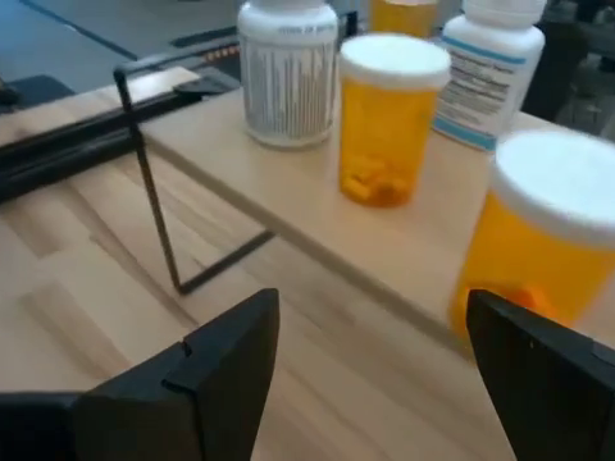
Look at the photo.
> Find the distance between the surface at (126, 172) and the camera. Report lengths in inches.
18.6 inches.
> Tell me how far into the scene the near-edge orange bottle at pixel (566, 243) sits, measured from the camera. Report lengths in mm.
97 millimetres.
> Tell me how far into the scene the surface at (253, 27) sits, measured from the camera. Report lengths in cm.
19.7 centimetres.
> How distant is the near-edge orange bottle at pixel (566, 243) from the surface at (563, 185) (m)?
0.016 metres.
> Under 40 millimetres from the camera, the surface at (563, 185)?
No.
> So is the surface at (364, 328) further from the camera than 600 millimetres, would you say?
No.
